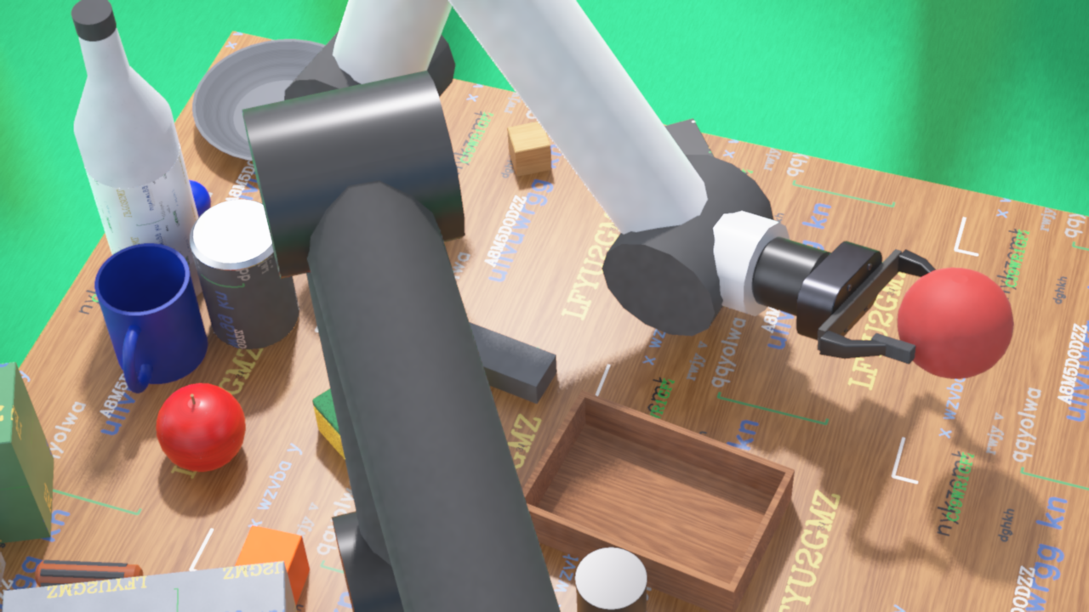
Less than 3 metres between the lens and the bottle located at (129, 144)? True or false? Answer: True.
What is the distance between the bottle located at (129, 144) and the mug located at (156, 332), measured point to point? Measure in meters. Use a full sentence. Answer: The bottle located at (129, 144) and the mug located at (156, 332) sit about 0.15 metres from each other.
Is the separation between the point at (132, 604) and the camera under 2 metres? True or false? Answer: True.
